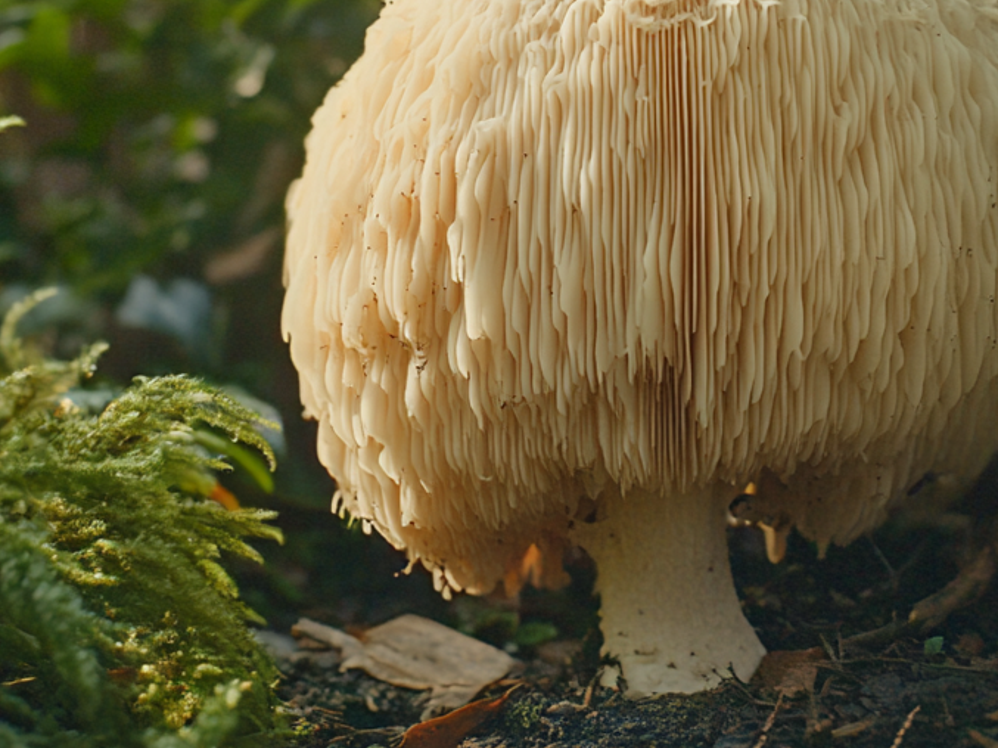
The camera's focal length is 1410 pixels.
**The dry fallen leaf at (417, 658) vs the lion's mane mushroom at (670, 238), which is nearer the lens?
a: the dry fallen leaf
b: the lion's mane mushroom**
b

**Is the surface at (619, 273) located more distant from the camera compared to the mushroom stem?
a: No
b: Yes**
a

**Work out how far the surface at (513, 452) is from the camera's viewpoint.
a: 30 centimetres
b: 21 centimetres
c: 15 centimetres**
a

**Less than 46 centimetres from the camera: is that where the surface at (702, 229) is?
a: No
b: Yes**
b

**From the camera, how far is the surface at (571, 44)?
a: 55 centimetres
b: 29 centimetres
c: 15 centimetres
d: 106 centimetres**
b

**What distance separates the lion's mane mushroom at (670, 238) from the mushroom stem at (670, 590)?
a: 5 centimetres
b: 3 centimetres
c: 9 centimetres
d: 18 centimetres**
c

